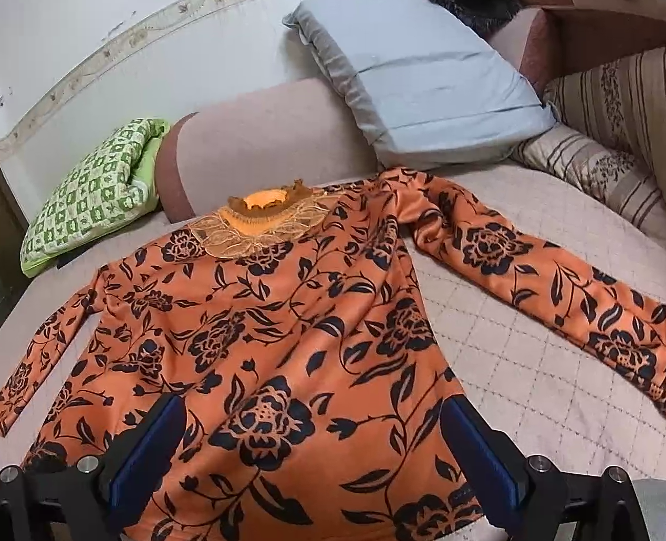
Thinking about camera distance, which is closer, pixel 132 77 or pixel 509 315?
pixel 509 315

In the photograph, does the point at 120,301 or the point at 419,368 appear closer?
the point at 419,368

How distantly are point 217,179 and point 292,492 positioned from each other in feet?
2.14

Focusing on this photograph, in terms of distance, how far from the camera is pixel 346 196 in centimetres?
48.8

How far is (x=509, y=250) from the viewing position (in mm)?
300

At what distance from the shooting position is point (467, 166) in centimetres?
55.9

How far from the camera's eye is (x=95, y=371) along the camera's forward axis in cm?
31.8

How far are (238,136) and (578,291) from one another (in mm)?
675

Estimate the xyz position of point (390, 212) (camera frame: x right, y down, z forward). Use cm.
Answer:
(6.5, -6.5, 35.5)

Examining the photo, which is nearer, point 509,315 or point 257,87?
point 509,315

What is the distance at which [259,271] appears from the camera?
0.38 metres

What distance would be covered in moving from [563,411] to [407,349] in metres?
0.14

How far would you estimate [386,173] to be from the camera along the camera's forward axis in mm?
509

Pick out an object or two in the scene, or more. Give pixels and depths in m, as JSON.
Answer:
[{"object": "grey pillow", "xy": [426, 81], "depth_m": 0.501}]

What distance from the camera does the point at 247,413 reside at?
0.685 ft

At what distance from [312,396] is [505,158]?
58.1 cm

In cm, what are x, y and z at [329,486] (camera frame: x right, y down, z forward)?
(0.0, 14.2, 18.0)

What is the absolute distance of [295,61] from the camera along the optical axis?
806mm
